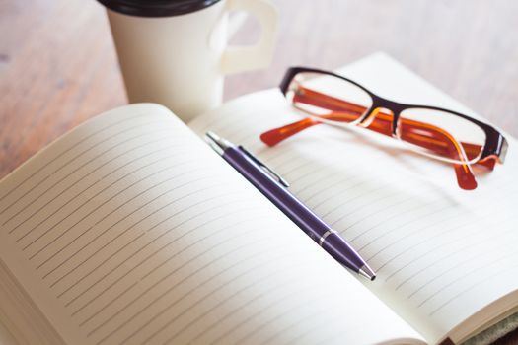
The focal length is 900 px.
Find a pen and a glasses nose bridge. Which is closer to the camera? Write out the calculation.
Pen: at (288, 203), depth ~ 45.4 cm
Glasses nose bridge: at (381, 109), depth ~ 50.6 cm
Compare the depths: 45.4 < 50.6
Closer: pen
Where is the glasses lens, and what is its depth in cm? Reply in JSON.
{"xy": [441, 135], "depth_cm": 49.1}
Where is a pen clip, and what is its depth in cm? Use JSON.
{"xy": [264, 167], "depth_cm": 47.7}
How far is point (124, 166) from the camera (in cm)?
44.4
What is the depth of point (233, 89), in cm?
58.4
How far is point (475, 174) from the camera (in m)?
0.477
